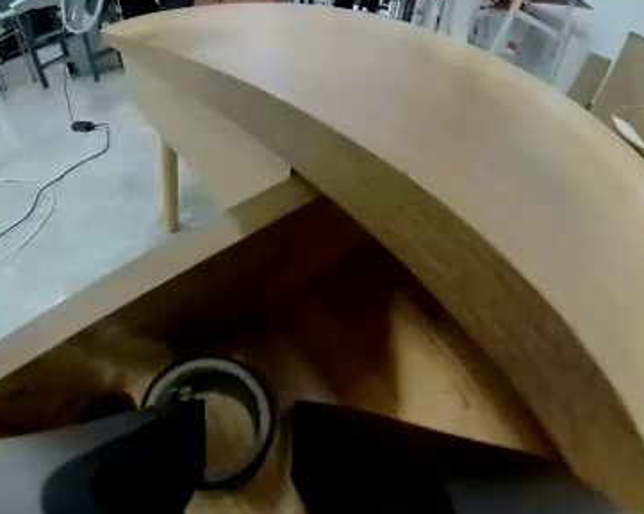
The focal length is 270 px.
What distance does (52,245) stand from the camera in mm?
482

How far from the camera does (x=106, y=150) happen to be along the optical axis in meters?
0.774

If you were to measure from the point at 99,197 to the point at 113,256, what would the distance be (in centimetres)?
27.0

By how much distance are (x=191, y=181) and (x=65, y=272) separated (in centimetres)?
45.5

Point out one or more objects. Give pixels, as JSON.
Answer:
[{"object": "dark tape roll", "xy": [211, 422]}, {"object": "drawer floor", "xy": [380, 339]}]

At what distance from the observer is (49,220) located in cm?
52.3

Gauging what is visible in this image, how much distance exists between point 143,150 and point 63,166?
1.078ft

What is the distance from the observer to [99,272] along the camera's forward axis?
0.486m

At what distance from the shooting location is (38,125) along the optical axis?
2.799 feet

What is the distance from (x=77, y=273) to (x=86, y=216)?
211 millimetres

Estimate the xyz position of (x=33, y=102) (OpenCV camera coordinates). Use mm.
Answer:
(-1940, -1191, 1060)

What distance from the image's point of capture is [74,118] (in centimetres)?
92.3

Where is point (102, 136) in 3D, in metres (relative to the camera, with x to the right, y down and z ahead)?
(-0.885, -0.539, 0.835)

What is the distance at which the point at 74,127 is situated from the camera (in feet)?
2.744

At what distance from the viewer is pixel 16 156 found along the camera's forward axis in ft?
2.208
